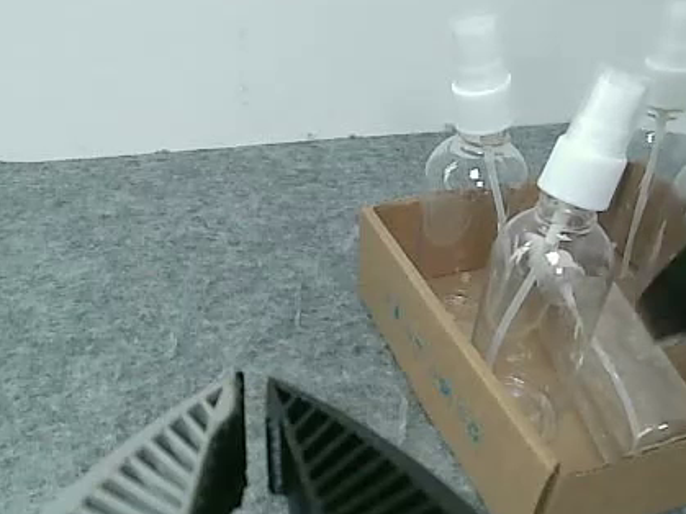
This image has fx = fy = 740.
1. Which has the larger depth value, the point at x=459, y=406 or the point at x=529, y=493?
the point at x=459, y=406
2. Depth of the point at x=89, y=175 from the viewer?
18.1 inches
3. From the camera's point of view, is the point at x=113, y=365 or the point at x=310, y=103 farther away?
the point at x=310, y=103
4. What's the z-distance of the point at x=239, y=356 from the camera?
13.4 inches
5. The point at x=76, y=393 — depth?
12.6 inches
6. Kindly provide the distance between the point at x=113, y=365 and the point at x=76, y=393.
0.8 inches
